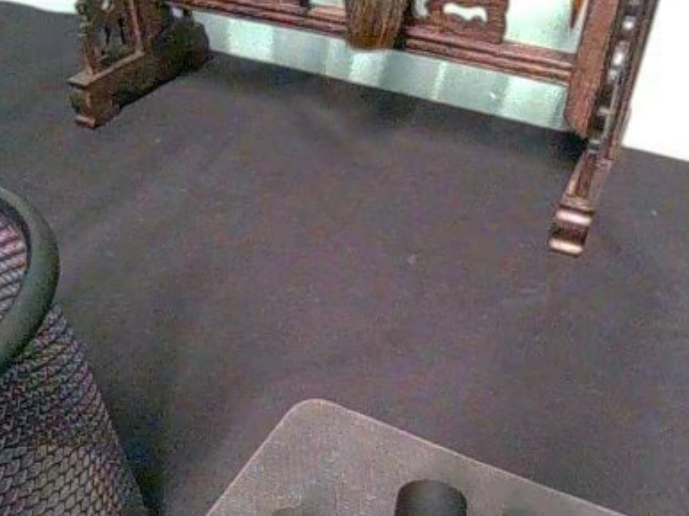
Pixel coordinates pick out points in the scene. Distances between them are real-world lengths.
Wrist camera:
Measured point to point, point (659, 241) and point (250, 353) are 0.174 m apart.
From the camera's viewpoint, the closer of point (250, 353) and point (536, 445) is point (536, 445).
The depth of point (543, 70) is 0.292 m.
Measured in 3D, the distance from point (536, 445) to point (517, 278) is 0.080 m.
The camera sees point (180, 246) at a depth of 0.291 m.
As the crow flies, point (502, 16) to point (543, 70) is 0.028 m.
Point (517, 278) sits 0.269 m from the camera.
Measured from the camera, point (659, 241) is 0.286 m away.
